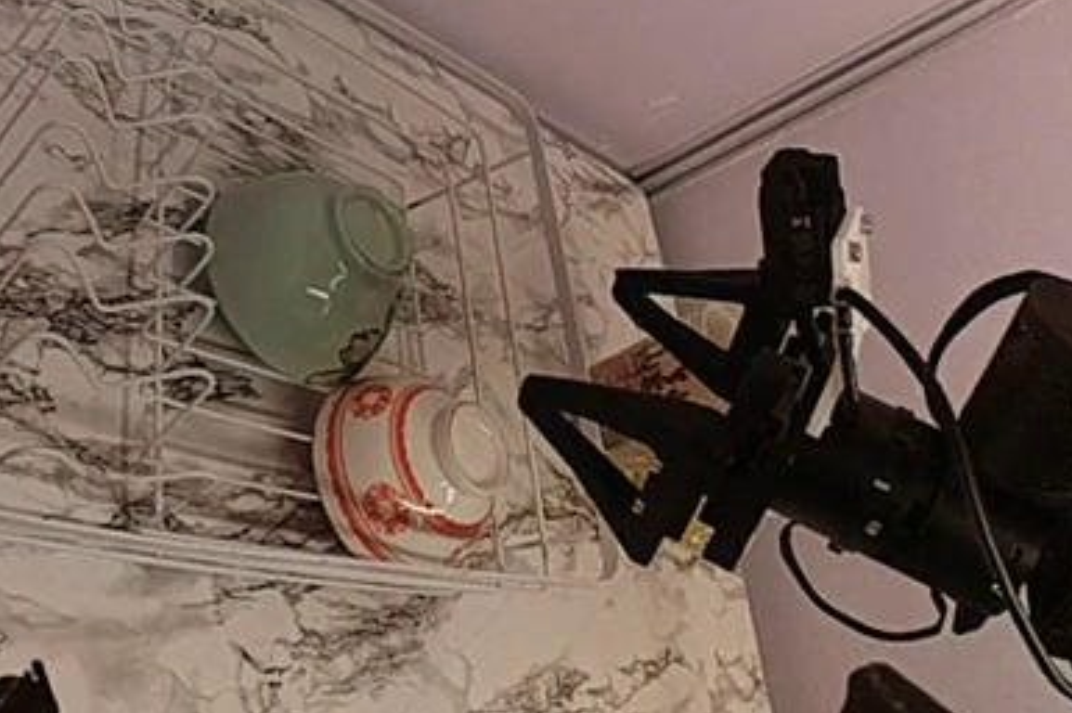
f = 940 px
Query: Which half of the photo would you search to find the smooth pale green cup, right or left?
Result: left
Query: Which direction, right or left, would a camera pan that heads away from the smooth pale green cup?
Result: right
